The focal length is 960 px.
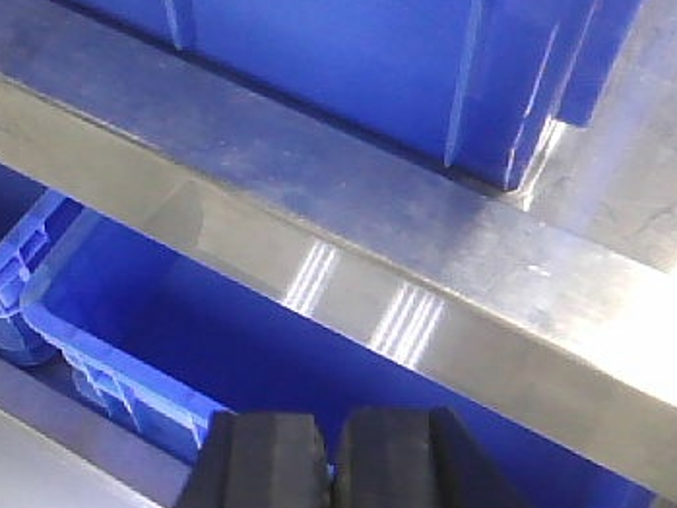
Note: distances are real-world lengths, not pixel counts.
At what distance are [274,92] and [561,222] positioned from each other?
0.105 metres

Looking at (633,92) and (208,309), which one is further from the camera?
(208,309)

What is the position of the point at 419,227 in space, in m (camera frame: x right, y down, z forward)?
(0.024, -0.008, 0.283)

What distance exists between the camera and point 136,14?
0.327m

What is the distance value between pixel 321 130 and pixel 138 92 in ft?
0.199

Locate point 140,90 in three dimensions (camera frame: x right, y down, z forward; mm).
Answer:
(-64, -53, 308)

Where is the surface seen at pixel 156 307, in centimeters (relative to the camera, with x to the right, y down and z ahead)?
(-16.3, 4.8, 86.1)

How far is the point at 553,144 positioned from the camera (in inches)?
13.01

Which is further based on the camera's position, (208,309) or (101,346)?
(208,309)

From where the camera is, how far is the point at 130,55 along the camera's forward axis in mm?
316

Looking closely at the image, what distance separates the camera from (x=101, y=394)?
0.737 metres

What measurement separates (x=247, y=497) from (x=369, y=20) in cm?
20.1

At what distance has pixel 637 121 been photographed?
13.44 inches

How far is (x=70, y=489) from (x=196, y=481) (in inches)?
44.66

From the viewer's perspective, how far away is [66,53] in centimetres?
31.6

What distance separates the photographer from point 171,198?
0.310m

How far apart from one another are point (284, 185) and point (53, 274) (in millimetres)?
447

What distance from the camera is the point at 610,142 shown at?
0.335 metres

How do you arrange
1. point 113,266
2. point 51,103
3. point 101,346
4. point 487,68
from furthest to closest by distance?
point 113,266, point 101,346, point 51,103, point 487,68

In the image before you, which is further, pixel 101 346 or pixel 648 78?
pixel 101 346

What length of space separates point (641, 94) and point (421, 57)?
11.0 cm

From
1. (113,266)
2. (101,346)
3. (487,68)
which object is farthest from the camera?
(113,266)

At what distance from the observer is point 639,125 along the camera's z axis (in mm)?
340
